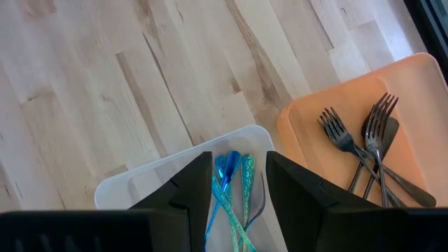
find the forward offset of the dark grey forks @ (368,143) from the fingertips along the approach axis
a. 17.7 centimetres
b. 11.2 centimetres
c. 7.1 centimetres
a.
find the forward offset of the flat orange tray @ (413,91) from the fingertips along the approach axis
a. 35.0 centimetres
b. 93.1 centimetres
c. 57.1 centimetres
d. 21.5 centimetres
d.
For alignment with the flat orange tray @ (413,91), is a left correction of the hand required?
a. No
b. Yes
a.
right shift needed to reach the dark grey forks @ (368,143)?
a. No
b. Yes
b.
